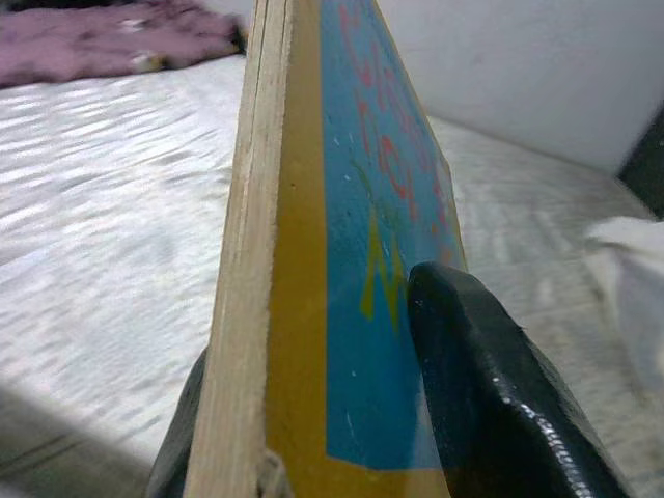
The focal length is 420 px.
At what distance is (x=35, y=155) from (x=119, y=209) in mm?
175

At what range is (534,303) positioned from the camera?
579 millimetres

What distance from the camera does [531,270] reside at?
25.95 inches

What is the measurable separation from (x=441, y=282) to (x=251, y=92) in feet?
0.173

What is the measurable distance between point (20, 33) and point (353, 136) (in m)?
1.205

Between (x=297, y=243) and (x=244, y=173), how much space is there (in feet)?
0.048

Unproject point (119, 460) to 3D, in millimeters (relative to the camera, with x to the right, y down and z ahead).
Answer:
(-146, 144, 283)

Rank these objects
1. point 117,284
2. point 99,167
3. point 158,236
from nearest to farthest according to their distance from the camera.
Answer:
point 117,284 → point 158,236 → point 99,167

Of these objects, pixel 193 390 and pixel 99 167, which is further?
pixel 99 167

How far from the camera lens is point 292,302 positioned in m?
0.064

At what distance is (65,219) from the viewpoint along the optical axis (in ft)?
1.528

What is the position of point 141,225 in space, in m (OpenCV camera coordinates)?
(-0.228, -0.027, 0.491)

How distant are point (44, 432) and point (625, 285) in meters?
0.631

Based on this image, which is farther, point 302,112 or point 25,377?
point 25,377

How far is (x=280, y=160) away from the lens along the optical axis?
7.0 cm

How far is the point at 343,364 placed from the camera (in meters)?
0.070

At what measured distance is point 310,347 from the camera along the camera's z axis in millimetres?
65

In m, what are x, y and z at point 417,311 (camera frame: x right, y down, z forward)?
(0.018, 0.014, 0.093)

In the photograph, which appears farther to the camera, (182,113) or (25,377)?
(182,113)

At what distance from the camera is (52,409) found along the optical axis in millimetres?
297

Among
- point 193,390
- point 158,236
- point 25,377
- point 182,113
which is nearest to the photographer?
point 193,390

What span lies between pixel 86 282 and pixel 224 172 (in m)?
0.309

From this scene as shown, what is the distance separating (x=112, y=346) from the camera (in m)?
0.348
